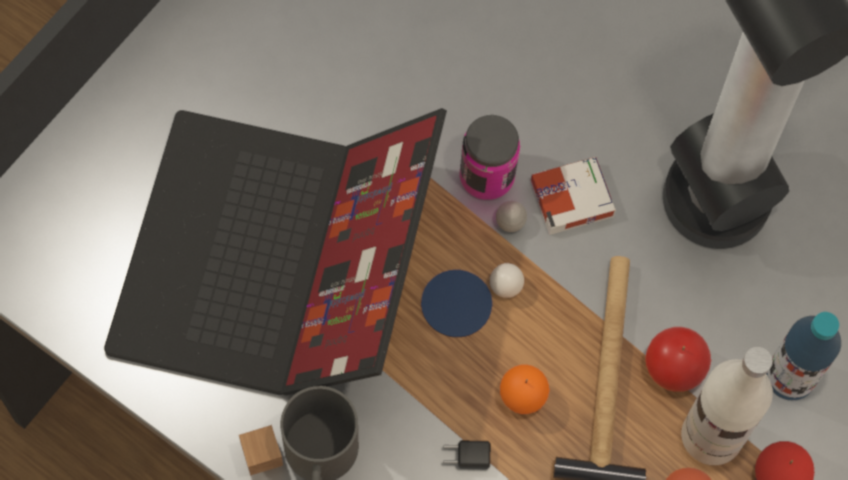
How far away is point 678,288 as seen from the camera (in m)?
2.40

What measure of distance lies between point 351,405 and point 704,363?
0.43 metres

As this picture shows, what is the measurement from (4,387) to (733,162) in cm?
124.3

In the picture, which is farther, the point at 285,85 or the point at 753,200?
the point at 285,85

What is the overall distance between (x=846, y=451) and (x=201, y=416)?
79.3 centimetres

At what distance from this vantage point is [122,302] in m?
2.36

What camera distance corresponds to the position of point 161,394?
2333 mm

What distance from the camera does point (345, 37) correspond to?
2520 mm

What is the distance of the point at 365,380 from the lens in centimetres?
234.6

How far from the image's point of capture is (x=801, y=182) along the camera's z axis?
2.46 metres

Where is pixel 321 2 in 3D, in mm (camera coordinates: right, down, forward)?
(-137, -318, 2538)

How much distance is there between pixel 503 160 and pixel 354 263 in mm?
224

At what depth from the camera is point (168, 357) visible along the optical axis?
7.671 feet

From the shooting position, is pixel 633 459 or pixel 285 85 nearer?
pixel 633 459

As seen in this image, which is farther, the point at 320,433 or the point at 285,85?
the point at 285,85

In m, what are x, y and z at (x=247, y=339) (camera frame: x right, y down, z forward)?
(-0.219, 0.123, 2.349)

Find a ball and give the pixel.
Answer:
(506, 280)

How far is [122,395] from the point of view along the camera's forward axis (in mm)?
2331

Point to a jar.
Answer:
(489, 157)
